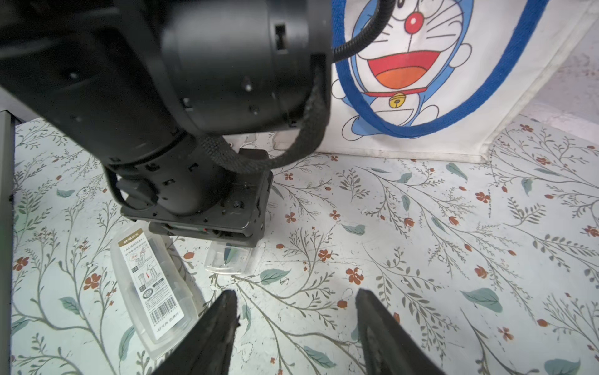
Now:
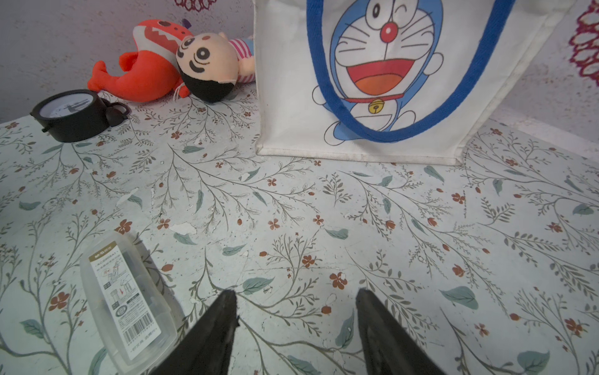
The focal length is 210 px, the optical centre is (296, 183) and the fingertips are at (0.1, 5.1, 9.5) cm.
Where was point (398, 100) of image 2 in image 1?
[420, 94]
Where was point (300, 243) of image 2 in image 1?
[316, 237]
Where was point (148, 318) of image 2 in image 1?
[172, 302]
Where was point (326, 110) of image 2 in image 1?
[345, 105]
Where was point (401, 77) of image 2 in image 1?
[425, 70]
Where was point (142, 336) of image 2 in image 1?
[166, 318]
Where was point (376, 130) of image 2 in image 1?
[396, 125]
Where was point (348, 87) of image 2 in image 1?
[368, 81]
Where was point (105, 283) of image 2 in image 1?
[133, 267]
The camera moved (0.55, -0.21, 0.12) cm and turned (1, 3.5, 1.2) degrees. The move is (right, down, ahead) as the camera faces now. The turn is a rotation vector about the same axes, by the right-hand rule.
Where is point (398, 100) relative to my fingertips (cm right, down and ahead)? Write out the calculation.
Match in image 1: (420, 94)
Lens distortion: small
With the camera's turn undone = (420, 94) rotated by (-1, -3.5, -1.2) degrees = (401, 99)
Shift in x = 401 − 398 = 3 px, too small to triangulate
Estimated depth ≈ 26.9 cm
Right of the camera ≈ 13.0 cm
Down from the camera ≈ -10.0 cm
Offset = (right, down, depth) − fingertips = (13.0, -10.0, 26.9) − (0.1, 5.1, 9.5) = (12.9, -15.1, 17.4) cm
Would the fingertips close on that exact spot? no
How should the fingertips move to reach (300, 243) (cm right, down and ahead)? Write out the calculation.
Match in image 1: (316, 237)
Lens distortion: small
With the camera's turn undone = (316, 237) rotated by (-1, -3.5, -1.2) degrees = (304, 240)
Shift in x = 304 − 300 = 4 px, too small to triangulate
Estimated depth ≈ 24.0 cm
Right of the camera ≈ 0.4 cm
Down from the camera ≈ 6.4 cm
Offset = (right, down, depth) − fingertips = (0.4, 6.4, 24.0) − (0.1, 5.1, 9.5) = (0.3, 1.3, 14.5) cm
Would the fingertips close on that exact spot? no
